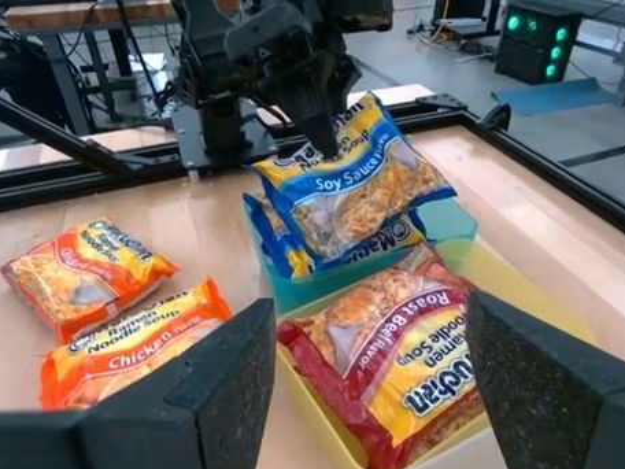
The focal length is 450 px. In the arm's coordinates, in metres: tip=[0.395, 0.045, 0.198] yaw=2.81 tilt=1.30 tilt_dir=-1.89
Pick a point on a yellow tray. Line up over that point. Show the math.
Yellow tray: pixel (522, 285)
Where the gripper would land: below the image
Gap right in the image ≈ 0.131 m
Gap up in the image ≈ 0.177 m
Image right, in the arm's axes = (cos(yaw), sin(yaw)) = (cos(2.81), sin(2.81)) = (-0.946, 0.326)
Image up, in the arm's axes = (-sin(yaw), cos(yaw)) = (-0.326, -0.946)
Move = gap right × image right + gap up × image up = 0.131 × (-0.946, 0.326) + 0.177 × (-0.326, -0.946) = (-0.182, -0.125) m
New position = tip + move = (0.395, 0.045) + (-0.182, -0.125) = (0.213, -0.080) m
Distance to move = √((-0.182)² + (-0.125)²) = 0.221 m
Already lined up (within 0.02 m)? 0.221 ≥ 0.02, so no
